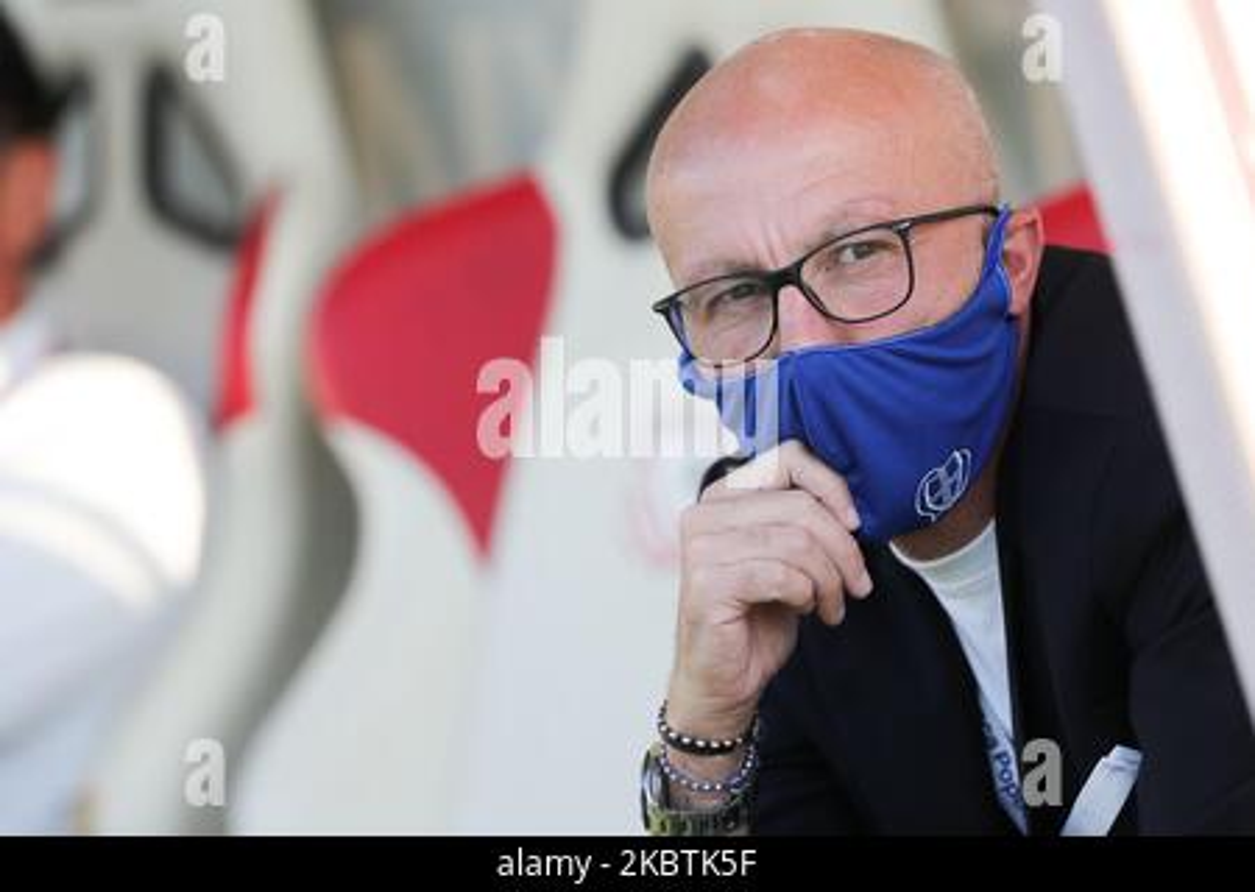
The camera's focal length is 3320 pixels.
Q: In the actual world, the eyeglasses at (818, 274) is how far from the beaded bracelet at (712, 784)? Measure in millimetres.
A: 221mm.
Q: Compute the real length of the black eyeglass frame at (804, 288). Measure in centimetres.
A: 14.3cm.
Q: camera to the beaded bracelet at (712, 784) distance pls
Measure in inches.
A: 53.8in.
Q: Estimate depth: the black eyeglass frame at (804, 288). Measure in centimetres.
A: 129.7cm.
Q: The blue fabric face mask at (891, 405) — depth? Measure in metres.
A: 1.287m.
